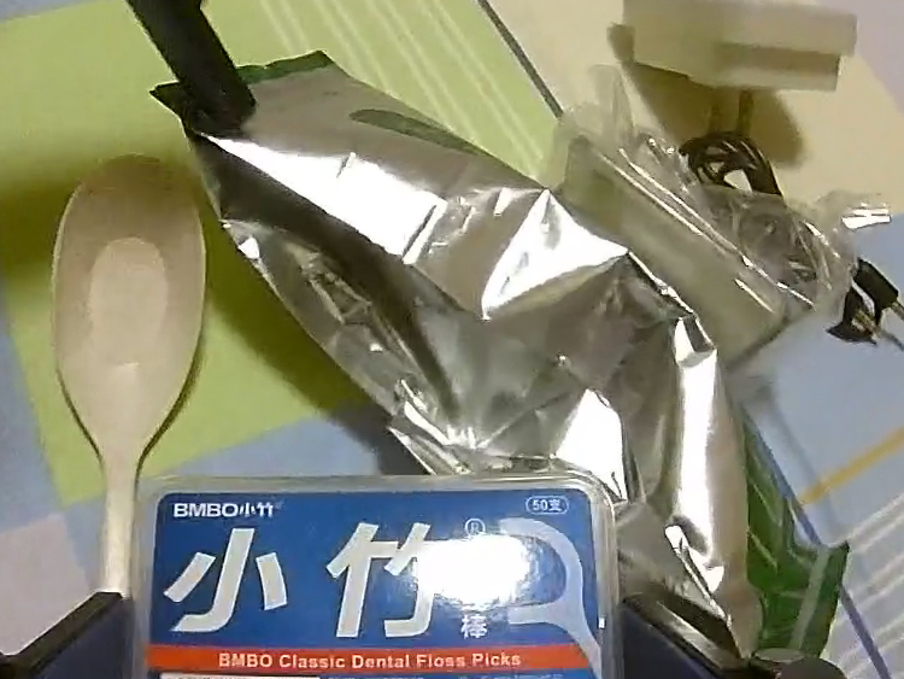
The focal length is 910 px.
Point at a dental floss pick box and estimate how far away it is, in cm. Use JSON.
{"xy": [376, 633], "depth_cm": 12.2}
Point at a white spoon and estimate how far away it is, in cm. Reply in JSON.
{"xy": [129, 296], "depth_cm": 19.5}
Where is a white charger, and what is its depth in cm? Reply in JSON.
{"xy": [738, 36], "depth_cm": 22.7}
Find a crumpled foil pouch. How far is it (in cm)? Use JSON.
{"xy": [448, 284], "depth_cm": 17.4}
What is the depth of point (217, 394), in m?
0.192
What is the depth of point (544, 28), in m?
0.270
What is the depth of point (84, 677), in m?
0.112
